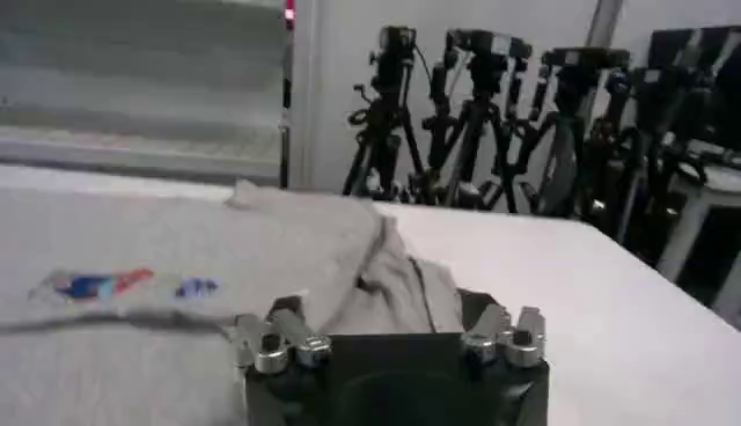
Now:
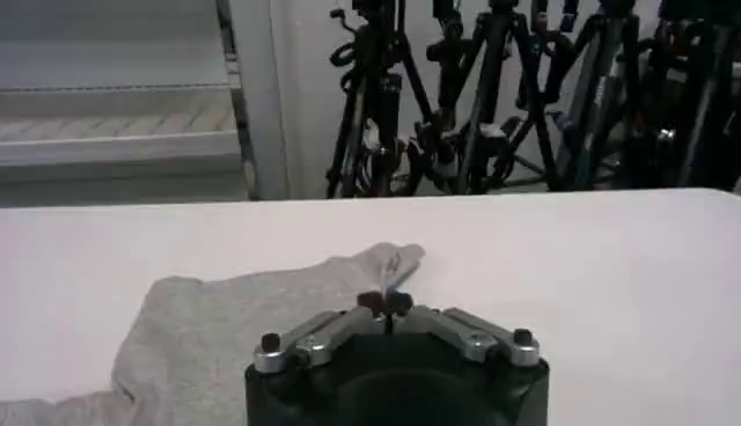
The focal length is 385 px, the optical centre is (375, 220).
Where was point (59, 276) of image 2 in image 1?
[201, 211]
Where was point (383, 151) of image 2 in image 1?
[382, 190]
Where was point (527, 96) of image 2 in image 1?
[499, 167]
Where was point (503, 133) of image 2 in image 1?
[478, 192]
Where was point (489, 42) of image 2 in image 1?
[469, 122]
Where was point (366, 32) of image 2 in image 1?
[378, 103]
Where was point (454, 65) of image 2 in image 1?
[443, 135]
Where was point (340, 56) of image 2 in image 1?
[356, 117]
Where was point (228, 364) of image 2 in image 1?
[299, 250]
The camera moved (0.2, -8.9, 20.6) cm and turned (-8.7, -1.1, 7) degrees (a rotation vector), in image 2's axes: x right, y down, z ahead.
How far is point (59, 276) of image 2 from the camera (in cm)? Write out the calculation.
Same point in image 1: (201, 211)
Lens distortion: small
Without the rotation = (201, 211) rotated by (8.7, 1.1, -7) degrees = (205, 173)
Disparity in x = 205 - 59 = 146 px
Pixels from centre = 205 - 375 = -170 px
Depth = (focal length · move right - pixels from centre · move ahead) / disparity = (385 · 0.2 - (-170) · 20.6) / 146 = (77 - (-3502)) / 146 = 3579 / 146 = 24.5 cm
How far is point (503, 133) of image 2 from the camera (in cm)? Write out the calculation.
Same point in image 1: (478, 192)
Lens distortion: small
Without the rotation = (478, 192) rotated by (8.7, 1.1, -7) degrees = (481, 119)
Disparity in x = 481 - 503 = -22 px
Pixels from centre = 481 - 375 = 106 px
Depth = (focal length · move right - pixels from centre · move ahead) / disparity = (385 · 0.2 - 106 · 20.6) / (-22) = (77 - 2183.6) / (-22) = -2106.6 / (-22) = 95.8 cm
